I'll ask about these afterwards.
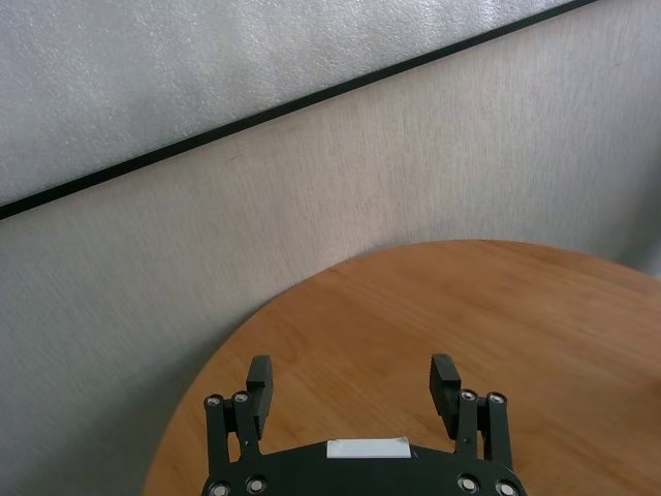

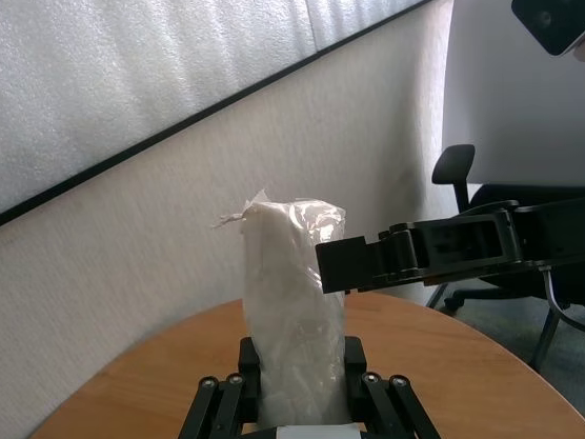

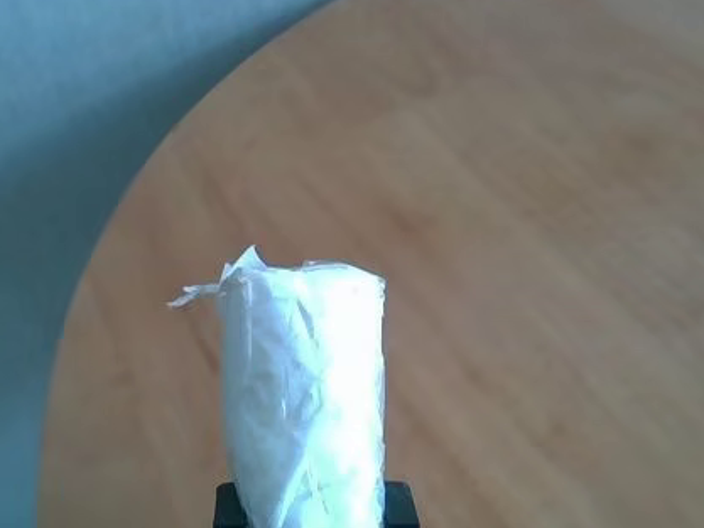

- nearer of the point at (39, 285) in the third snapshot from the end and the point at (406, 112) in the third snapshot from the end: The point at (39, 285) in the third snapshot from the end
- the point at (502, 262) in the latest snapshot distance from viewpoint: 0.282m
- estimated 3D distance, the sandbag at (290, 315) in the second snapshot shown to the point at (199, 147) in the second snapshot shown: 0.503m
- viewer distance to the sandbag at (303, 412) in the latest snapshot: 0.156m
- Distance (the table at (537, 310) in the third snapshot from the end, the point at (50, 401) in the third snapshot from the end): 0.592m
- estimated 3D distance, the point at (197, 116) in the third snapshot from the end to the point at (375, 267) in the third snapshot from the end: 0.305m
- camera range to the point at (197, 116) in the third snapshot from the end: 0.409m
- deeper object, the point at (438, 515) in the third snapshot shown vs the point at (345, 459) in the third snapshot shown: The point at (438, 515) in the third snapshot shown
